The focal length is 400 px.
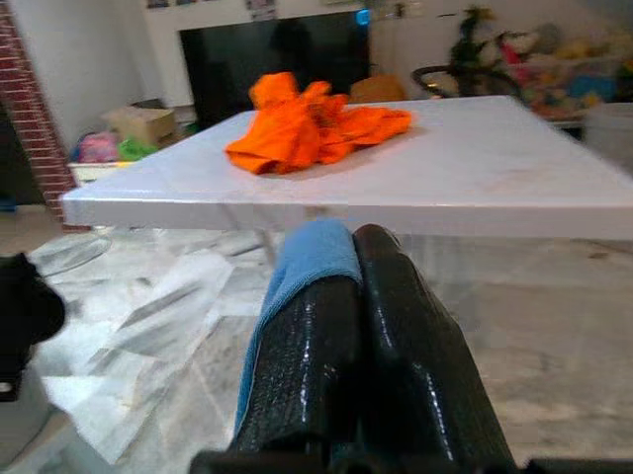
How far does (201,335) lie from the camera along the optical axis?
4.472 ft

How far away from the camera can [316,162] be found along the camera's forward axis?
616 mm

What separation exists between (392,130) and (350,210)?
0.302m

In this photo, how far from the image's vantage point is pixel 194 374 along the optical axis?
1.208 metres

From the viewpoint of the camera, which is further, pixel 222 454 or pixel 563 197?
pixel 563 197

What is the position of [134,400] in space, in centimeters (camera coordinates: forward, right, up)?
(114.0, -51.4, -48.1)

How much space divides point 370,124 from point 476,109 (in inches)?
13.21

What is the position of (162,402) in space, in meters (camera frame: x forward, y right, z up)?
(1.124, -0.427, -0.480)

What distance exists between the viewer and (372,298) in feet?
0.217

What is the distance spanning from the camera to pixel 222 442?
3.303 ft

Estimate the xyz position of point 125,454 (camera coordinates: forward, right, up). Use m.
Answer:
(0.988, -0.467, -0.551)

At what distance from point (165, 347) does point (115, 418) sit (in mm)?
271

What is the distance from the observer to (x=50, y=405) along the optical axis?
32.75 inches

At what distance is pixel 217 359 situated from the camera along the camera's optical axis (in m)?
1.253

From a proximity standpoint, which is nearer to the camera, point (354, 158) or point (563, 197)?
point (563, 197)

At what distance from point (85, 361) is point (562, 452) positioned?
1.356 metres

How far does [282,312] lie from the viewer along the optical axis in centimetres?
6.4

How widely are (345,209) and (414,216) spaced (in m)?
0.079

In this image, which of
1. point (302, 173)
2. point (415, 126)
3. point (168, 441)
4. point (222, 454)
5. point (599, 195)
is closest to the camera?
point (222, 454)

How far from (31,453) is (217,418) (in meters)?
0.437

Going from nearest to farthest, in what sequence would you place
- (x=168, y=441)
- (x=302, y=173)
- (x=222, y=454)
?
1. (x=222, y=454)
2. (x=302, y=173)
3. (x=168, y=441)

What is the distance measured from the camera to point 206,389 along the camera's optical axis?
1.155 m

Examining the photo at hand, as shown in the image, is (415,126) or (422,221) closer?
(422,221)
